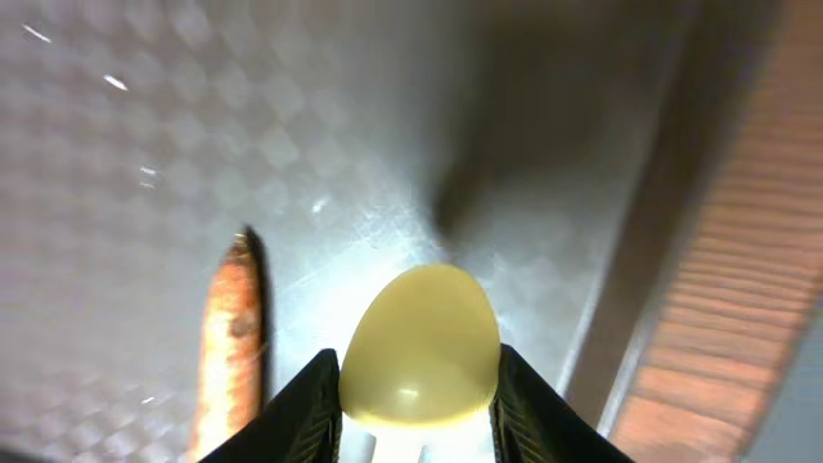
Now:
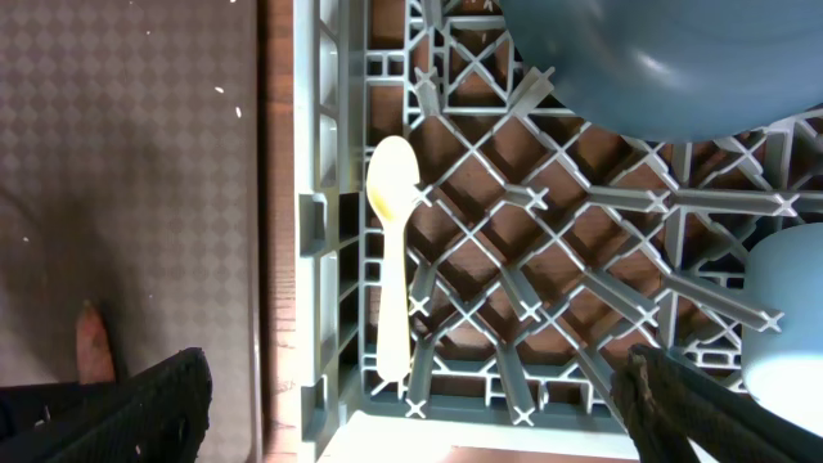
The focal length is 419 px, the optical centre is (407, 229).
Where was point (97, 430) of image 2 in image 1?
on the gripper
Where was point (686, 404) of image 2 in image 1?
on the gripper
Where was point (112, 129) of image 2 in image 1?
out of view
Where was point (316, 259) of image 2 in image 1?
out of view
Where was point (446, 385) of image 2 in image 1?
out of view
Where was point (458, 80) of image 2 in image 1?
out of view
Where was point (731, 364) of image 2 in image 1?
out of view
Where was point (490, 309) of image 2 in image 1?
out of view
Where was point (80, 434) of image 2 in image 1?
on the gripper
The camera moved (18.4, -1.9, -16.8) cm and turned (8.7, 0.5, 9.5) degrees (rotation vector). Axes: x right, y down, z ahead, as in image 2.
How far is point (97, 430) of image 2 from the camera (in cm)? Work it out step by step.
Same point in image 1: it moves with the camera, so can't triangulate
Depth by eye ≈ 6.3 cm
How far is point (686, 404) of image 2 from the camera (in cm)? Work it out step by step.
Same point in image 1: it moves with the camera, so can't triangulate
Depth by eye ≈ 7.4 cm
